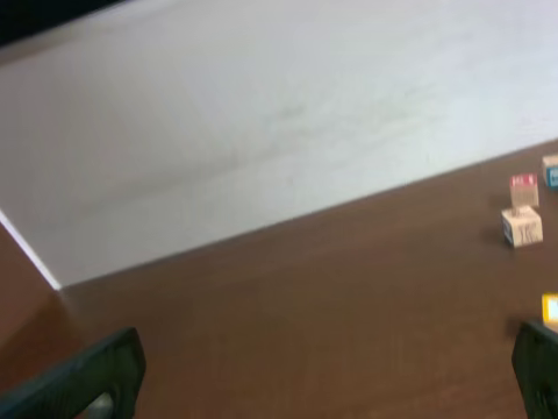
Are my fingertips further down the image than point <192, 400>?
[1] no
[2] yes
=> [1]
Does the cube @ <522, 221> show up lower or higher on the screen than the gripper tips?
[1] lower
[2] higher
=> [2]
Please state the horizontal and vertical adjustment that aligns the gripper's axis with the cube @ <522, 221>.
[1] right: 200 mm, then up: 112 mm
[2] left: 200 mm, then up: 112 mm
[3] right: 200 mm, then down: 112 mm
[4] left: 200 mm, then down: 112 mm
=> [3]
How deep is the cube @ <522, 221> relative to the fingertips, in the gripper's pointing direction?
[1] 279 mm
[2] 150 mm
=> [1]
